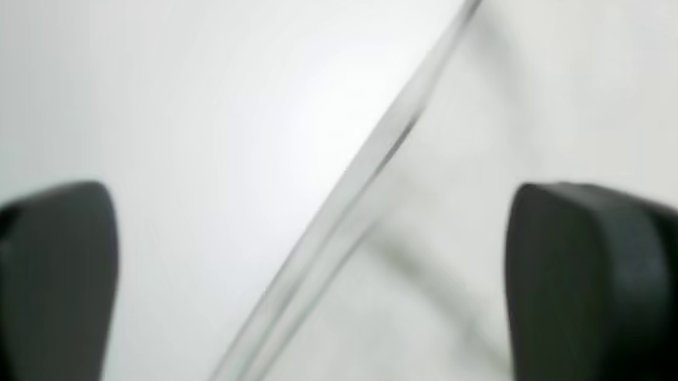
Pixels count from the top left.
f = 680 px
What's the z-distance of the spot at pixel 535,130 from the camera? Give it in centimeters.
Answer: 29 centimeters
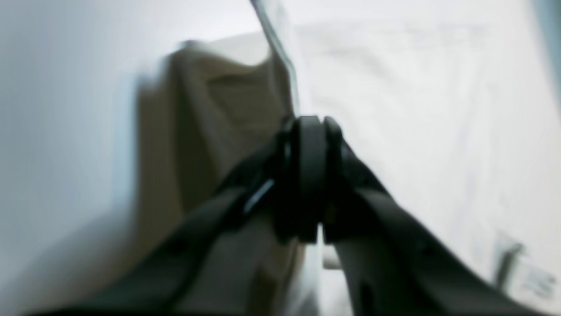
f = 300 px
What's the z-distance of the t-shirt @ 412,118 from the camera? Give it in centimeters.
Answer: 28 centimeters
